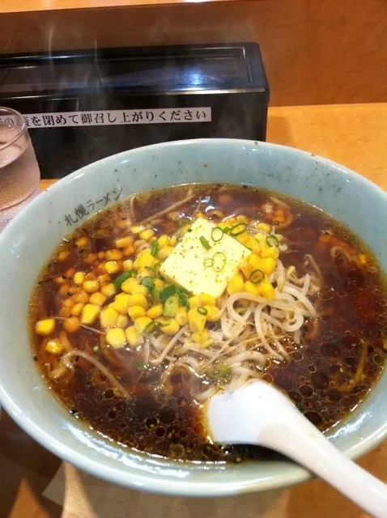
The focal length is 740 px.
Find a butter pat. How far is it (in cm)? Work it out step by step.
Location: (198, 256)
Endpoints: (165, 277), (242, 244)
Apparent size = sqrt((242 - 165)^2 + (277 - 244)^2) = 84 px
Actual size ≈ 4.1 cm
Depth = focal length * actual size / apparent size = 740 * 4.1 / 84 = 36.1 cm
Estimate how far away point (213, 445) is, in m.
0.313
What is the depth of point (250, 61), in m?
0.455
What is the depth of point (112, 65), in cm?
46.7
